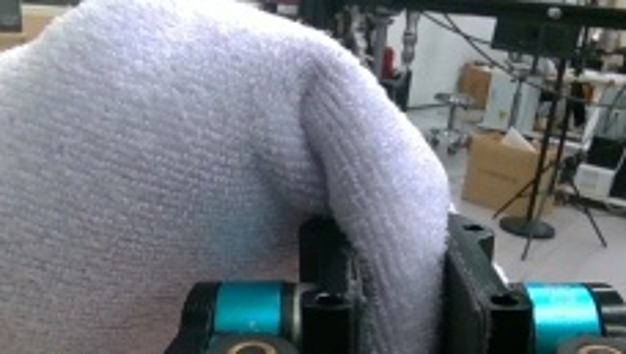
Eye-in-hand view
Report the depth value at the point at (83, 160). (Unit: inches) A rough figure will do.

4 inches

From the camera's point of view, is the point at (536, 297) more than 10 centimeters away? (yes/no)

no

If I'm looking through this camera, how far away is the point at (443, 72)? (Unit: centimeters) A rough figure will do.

460 centimeters

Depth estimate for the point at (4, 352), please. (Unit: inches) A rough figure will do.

4 inches

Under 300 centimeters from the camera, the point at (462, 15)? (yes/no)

yes

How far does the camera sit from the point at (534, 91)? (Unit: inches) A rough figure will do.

153 inches

